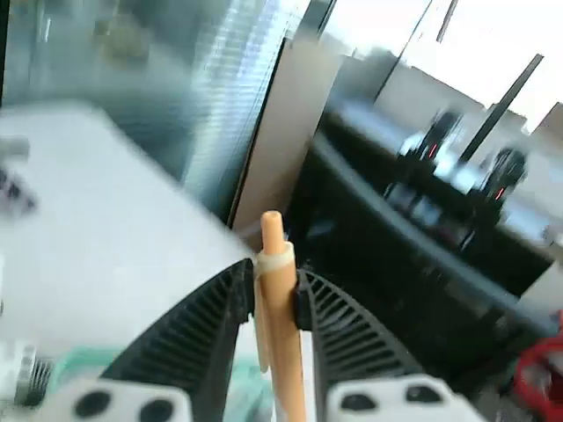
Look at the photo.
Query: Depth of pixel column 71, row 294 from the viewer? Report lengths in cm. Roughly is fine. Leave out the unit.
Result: 47
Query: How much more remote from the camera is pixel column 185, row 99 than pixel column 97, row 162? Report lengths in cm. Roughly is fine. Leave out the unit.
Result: 43
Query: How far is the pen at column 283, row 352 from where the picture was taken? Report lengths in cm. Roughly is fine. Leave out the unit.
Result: 14
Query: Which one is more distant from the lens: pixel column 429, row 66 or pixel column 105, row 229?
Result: pixel column 429, row 66
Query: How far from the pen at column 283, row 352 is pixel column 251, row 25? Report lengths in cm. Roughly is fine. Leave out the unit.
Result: 118
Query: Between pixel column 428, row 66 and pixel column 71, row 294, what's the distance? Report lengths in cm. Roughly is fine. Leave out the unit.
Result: 216
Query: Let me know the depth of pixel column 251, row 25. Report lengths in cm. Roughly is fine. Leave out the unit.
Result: 116
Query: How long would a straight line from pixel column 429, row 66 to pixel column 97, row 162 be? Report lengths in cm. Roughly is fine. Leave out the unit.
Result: 196
